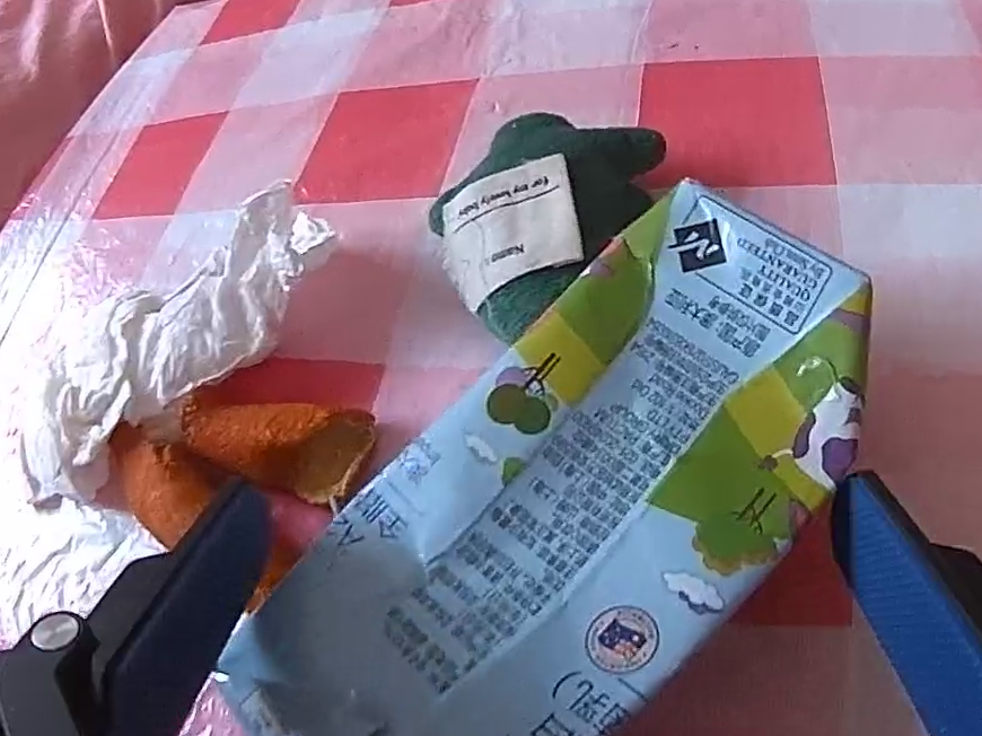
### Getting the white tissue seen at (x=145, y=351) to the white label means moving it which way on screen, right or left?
right

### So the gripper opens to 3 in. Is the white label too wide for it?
no

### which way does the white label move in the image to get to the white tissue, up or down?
down

